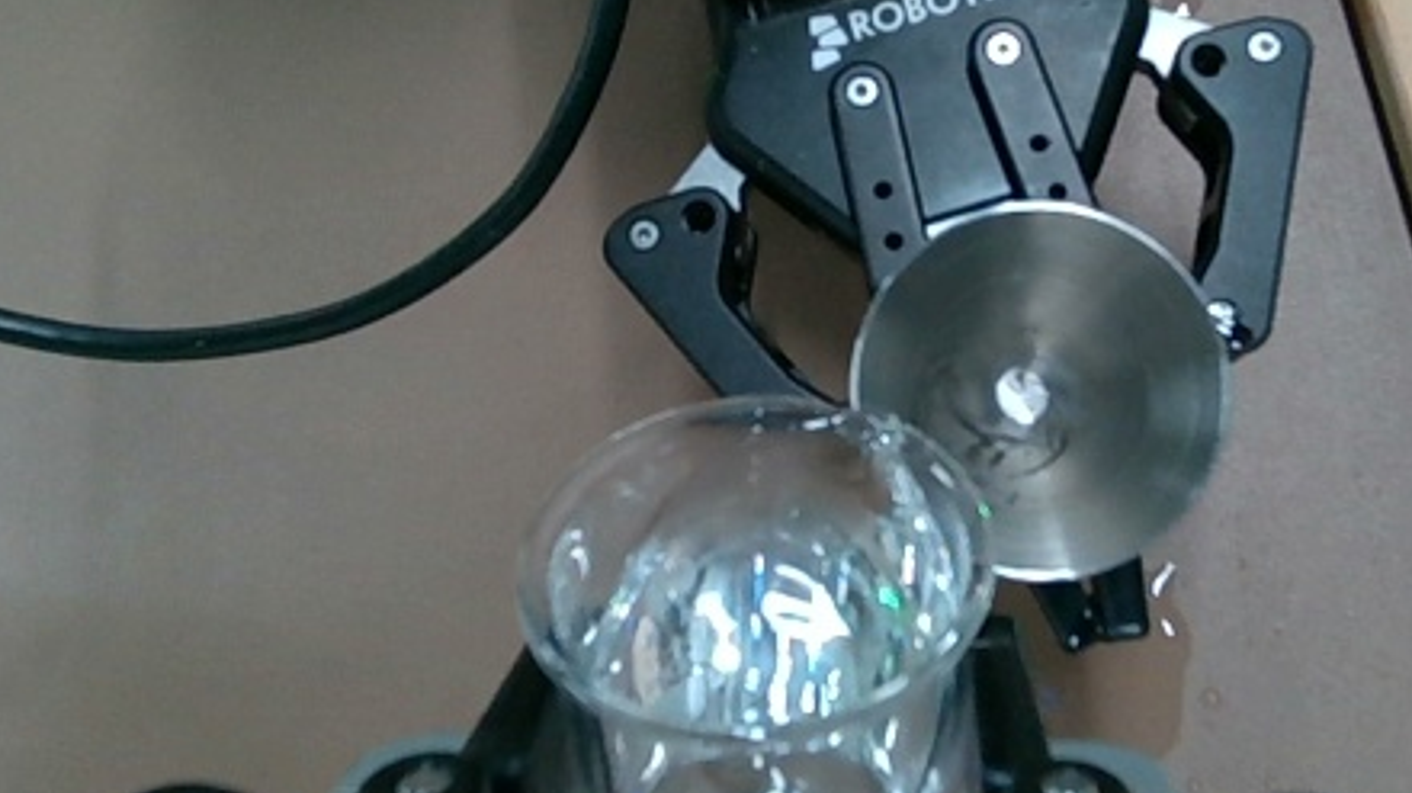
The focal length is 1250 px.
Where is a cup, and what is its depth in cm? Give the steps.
Location: (755, 579)
Opposite edges: (566, 696), (970, 696)
Size in pixels = 970 - 566 = 404 px
Physical size ≈ 4.4 cm
Depth = focal length × physical size / size in pixels = 1250 × 4.4 / 404 = 13.6 cm
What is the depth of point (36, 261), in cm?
36.8
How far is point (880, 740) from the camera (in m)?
0.129
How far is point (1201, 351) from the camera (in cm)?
15.7
